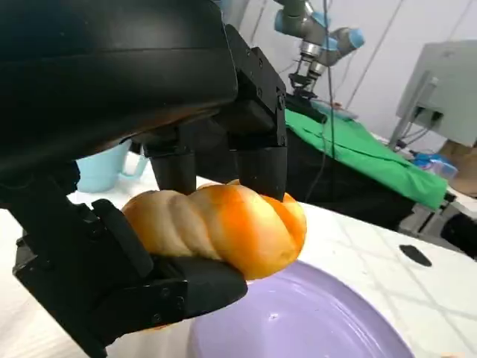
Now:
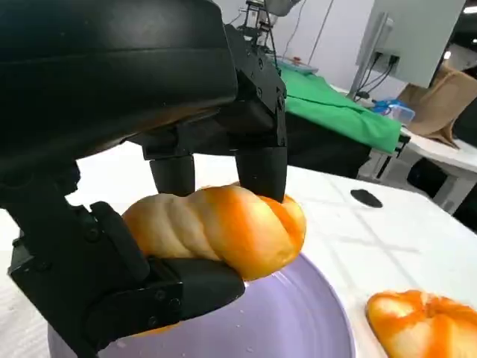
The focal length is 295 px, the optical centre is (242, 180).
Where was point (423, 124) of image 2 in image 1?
[467, 183]
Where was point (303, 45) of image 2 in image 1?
[345, 92]
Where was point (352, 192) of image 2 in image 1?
[400, 246]
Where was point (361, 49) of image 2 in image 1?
[402, 102]
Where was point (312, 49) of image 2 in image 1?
[351, 95]
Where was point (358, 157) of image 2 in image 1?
[400, 211]
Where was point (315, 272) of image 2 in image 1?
[389, 329]
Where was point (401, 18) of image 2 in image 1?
[447, 78]
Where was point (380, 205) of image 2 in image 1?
[429, 264]
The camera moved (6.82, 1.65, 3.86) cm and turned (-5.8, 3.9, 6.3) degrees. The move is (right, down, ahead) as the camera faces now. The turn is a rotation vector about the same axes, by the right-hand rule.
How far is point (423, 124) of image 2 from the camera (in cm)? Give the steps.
Match in image 1: (467, 183)
Lens distortion: small
With the camera's turn undone = (467, 183) rotated by (5.8, -3.9, -6.3) degrees = (436, 131)
Shift in x = 436 - 423 = 13 px
Pixels from centre = 436 - 242 = 194 px
Depth = (focal length * move right - pixels from centre * move ahead) / shift = (295 * 6.82 - 194 * 3.86) / 13 = (2011.9 - 748.84) / 13 = 1263.06 / 13 = 97.2 cm
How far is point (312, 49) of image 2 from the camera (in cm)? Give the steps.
Match in image 1: (351, 95)
Lens distortion: small
With the camera's turn undone = (351, 95) rotated by (5.8, -3.9, -6.3) degrees = (321, 53)
Shift in x = 321 - 312 = 9 px, too small to triangulate
Depth by eye ≈ 186.7 cm
